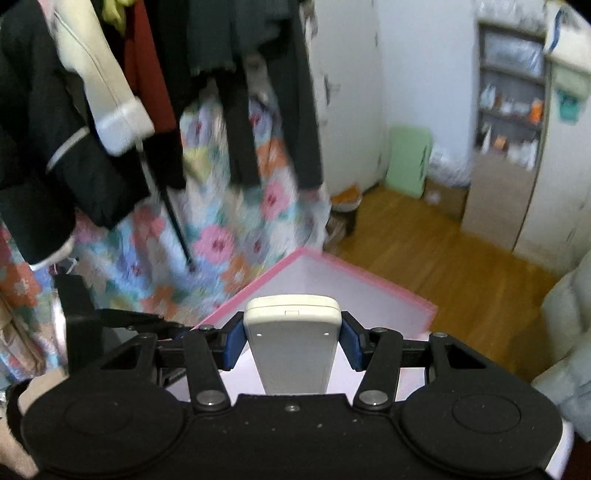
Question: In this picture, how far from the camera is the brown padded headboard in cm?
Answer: This image doesn't seem to have a brown padded headboard in it.

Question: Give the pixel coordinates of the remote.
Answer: (292, 343)

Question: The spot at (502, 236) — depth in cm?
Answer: Roughly 154.1 cm from the viewpoint.

